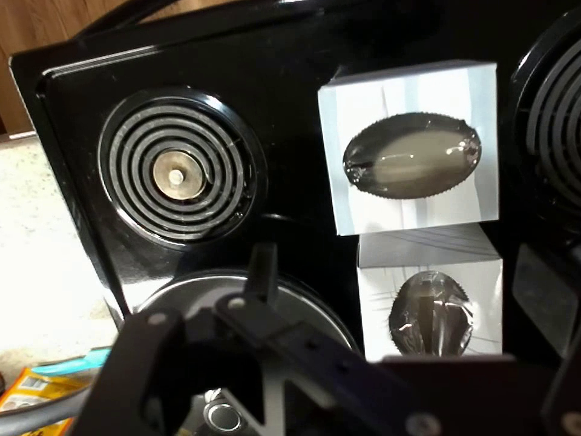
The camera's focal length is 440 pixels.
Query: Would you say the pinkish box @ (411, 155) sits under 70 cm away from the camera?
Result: Yes.
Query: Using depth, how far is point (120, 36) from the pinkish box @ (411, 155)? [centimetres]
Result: My estimate is 30.9 cm.
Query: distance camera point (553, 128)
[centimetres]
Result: Roughly 39.9 cm.
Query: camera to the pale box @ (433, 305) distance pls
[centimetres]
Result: Depth: 35.3 cm.
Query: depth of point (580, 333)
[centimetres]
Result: It's 9.2 cm away.
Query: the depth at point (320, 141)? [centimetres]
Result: Looks like 45.1 cm.
